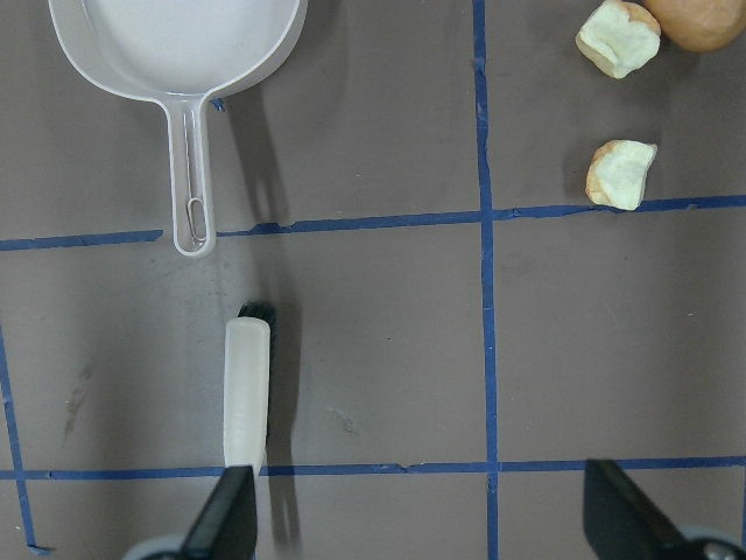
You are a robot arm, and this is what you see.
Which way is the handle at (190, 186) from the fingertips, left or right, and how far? 15.8 cm to the left, more or less.
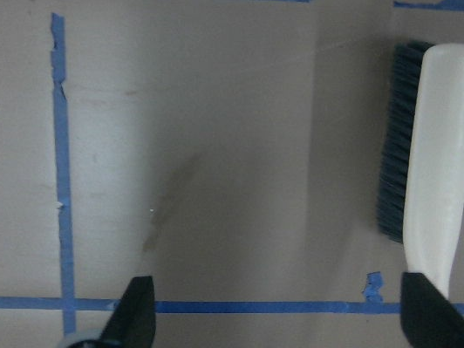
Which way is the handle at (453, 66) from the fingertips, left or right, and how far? 11.8 cm to the right, more or less.
